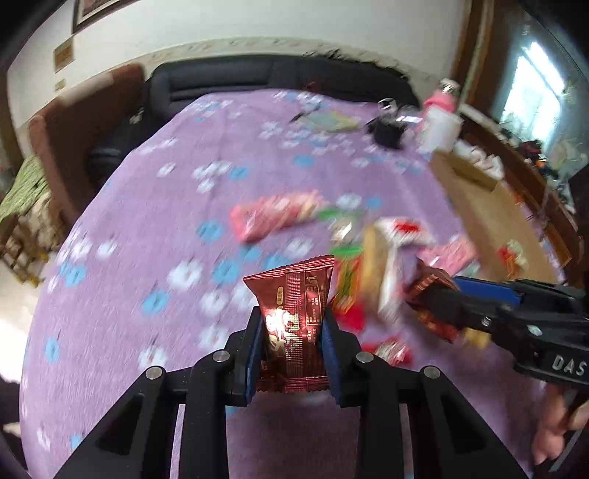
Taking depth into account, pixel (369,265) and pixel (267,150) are 23 centimeters apart.
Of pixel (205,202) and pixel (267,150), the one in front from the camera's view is pixel (205,202).
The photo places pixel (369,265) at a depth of 16 centimeters.
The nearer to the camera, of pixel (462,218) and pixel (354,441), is pixel (354,441).
